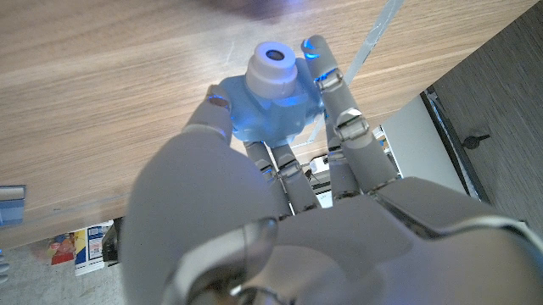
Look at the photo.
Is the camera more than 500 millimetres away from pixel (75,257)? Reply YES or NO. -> YES
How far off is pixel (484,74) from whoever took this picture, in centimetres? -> 117.9
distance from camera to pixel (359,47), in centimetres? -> 21.1
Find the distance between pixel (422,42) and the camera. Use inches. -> 9.3
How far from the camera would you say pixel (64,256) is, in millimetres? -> 927
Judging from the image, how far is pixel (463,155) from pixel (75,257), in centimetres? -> 249.5
